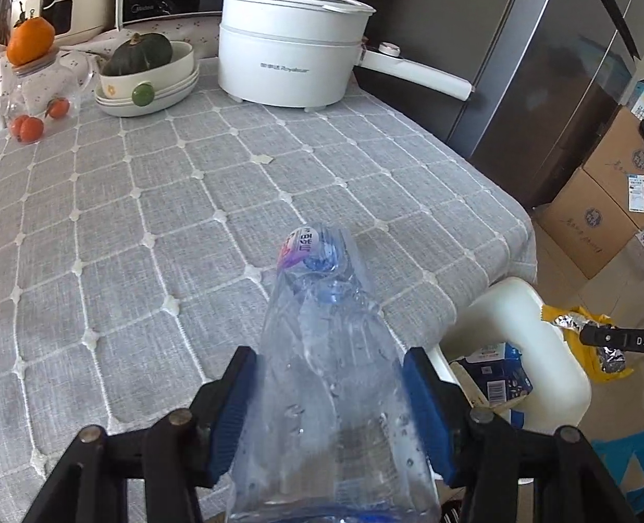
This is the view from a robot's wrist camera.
How far away from the viewer does the grey checked tablecloth at x=135, y=238 sit?
A: 0.455 m
B: 0.248 m
C: 0.835 m
D: 1.532 m
B
how far is it the grey checked tablecloth at x=135, y=238 to the surface at x=559, y=89
A: 0.851 m
B: 1.823 m
A
Tell me how far it is between the dark squash at x=139, y=53 and the white electric pot at x=291, y=50.
A: 0.215 m
B: 0.353 m
C: 0.131 m
D: 0.080 m
A
